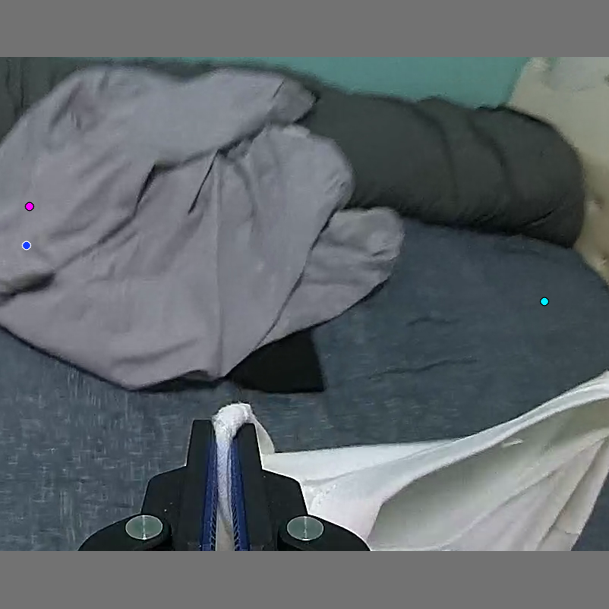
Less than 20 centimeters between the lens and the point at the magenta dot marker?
no
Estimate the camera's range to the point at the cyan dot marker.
~90.7 centimeters
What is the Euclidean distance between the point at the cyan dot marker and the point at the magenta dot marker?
~94.2 centimeters
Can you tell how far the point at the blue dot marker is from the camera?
~44.2 centimeters
